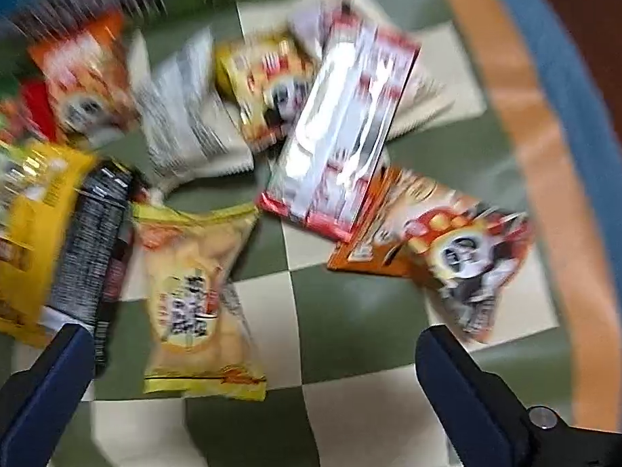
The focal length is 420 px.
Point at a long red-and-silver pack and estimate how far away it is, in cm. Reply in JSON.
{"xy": [341, 135], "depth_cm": 23.2}
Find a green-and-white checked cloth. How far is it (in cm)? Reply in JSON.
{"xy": [365, 403], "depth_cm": 20.4}
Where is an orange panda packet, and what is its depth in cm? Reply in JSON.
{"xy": [446, 251], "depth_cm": 19.0}
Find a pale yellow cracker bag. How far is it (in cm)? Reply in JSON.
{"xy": [199, 288], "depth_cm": 22.8}
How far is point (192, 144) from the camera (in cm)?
24.1
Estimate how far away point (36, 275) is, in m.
0.26
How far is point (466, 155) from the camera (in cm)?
22.8
